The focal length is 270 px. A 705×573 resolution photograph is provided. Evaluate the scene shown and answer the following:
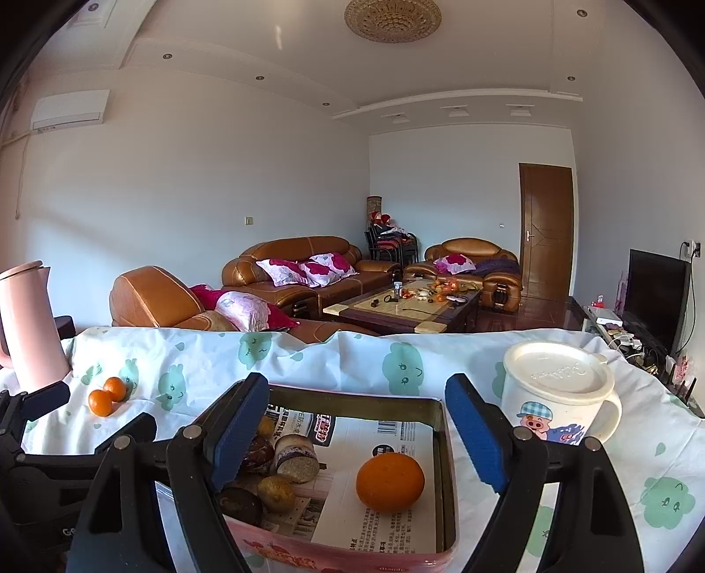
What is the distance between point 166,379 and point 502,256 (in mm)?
3881

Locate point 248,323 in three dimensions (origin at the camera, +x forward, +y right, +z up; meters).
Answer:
(1.271, -0.531, -0.100)

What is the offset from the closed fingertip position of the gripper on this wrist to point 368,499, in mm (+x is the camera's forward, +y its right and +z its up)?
(17, 7, -94)

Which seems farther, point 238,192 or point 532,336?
point 238,192

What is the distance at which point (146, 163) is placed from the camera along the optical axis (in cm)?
160.6

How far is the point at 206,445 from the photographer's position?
6.4 centimetres

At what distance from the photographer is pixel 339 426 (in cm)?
24.0

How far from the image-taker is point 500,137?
321.2 cm

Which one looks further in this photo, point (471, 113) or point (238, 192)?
point (471, 113)

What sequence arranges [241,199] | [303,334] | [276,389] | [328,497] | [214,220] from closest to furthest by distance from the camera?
[328,497] < [276,389] < [303,334] < [214,220] < [241,199]

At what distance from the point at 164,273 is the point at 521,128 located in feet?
15.718

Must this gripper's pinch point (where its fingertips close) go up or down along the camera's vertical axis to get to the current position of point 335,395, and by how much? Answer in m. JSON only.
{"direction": "down", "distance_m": 0.046}

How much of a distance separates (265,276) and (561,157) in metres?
4.462

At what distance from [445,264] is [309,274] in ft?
5.871

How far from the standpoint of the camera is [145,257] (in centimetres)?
180.1

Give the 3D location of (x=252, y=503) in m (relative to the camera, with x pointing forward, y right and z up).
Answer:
(0.135, -0.069, -0.133)

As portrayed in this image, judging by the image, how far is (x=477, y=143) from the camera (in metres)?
3.436

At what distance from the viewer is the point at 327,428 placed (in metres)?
0.238

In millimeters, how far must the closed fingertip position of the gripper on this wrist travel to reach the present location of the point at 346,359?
157

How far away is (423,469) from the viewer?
0.188 m

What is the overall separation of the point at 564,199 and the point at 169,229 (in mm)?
5014

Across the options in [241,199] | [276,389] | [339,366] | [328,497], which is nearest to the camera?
[328,497]

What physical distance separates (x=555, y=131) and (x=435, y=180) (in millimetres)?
2319

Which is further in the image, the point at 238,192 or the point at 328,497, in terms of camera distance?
the point at 238,192

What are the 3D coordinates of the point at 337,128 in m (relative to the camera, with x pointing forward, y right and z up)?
(3.633, -0.292, 2.756)

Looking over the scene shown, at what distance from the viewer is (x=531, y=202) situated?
327.1 cm

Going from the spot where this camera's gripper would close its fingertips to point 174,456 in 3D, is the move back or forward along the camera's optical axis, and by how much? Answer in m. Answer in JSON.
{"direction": "back", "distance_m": 0.074}
